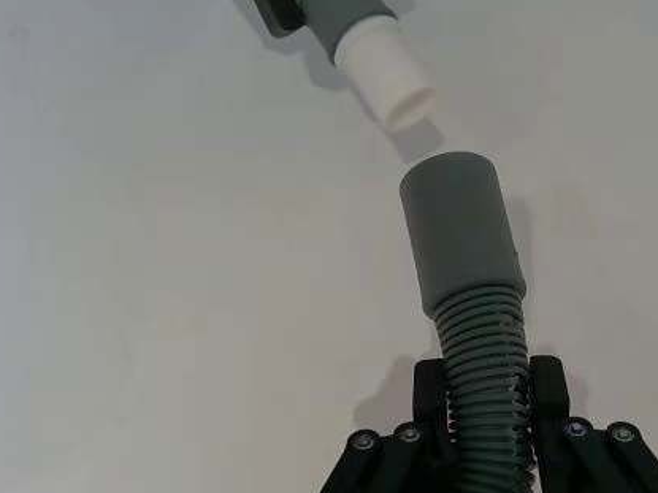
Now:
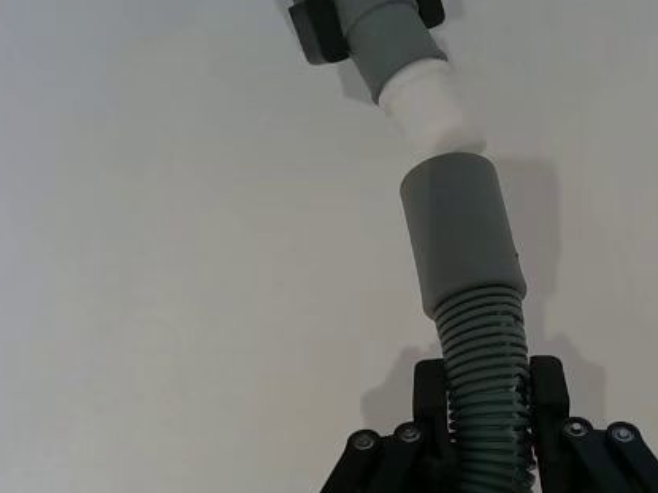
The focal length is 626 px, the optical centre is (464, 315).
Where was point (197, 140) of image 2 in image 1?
[176, 169]
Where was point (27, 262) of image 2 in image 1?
[23, 293]
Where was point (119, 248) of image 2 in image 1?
[110, 273]
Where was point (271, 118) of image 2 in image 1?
[245, 144]
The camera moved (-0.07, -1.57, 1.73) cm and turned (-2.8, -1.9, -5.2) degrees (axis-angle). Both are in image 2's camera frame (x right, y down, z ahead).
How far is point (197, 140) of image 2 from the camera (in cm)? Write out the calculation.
Match in image 1: (176, 169)
Lens distortion: small
With the camera's turn undone = (176, 169) rotated by (2.8, 1.9, 5.2) degrees = (213, 114)
Parallax in y = 114 - 140 = -26 px
Pixels from centre = 114 - 315 = -201 px
Depth = (focal length * move down - pixels from centre * move ahead) / parallax = (626 * (-1.57) - (-201) * 1.73) / (-26) = (-982.82 - (-347.73)) / (-26) = -635.09 / (-26) = 24.4 cm
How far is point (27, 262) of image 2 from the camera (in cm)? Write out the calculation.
Match in image 1: (23, 293)
Lens distortion: small
With the camera's turn undone = (23, 293) rotated by (2.8, 1.9, 5.2) degrees = (57, 225)
Parallax in y = 225 - 262 = -37 px
Pixels from centre = 225 - 315 = -90 px
Depth = (focal length * move down - pixels from centre * move ahead) / parallax = (626 * (-1.57) - (-90) * 1.73) / (-37) = (-982.82 - (-155.7)) / (-37) = -827.12 / (-37) = 22.4 cm
